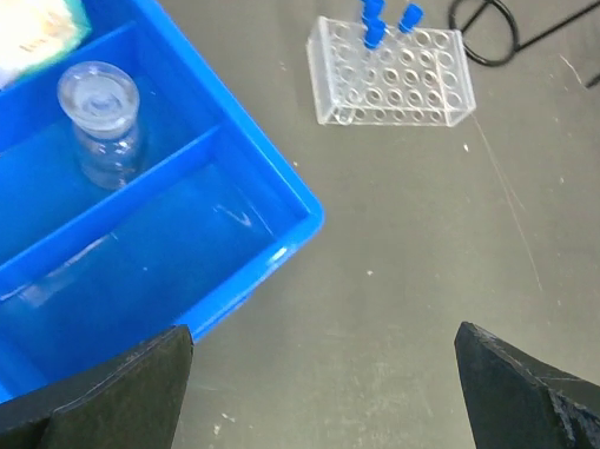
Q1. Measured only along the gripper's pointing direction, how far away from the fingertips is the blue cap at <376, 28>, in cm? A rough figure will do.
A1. 25 cm

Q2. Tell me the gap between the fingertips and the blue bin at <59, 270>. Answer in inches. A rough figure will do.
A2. 9 in

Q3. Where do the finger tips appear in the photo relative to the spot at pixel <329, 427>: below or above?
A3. Above

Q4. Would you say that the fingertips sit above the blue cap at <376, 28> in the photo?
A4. No

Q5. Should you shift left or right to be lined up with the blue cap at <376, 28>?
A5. Right

